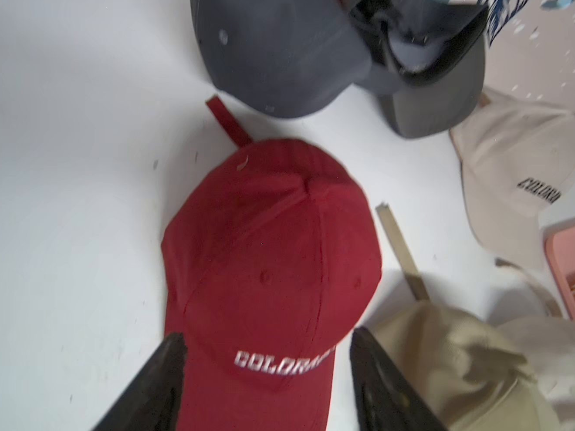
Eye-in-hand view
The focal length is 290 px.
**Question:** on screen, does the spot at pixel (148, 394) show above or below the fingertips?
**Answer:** below

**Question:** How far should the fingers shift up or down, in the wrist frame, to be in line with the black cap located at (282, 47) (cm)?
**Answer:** up 6.9

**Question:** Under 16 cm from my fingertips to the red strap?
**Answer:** no

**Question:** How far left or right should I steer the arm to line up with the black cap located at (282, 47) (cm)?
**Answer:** right 1.4

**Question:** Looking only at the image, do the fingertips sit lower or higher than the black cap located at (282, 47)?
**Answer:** lower

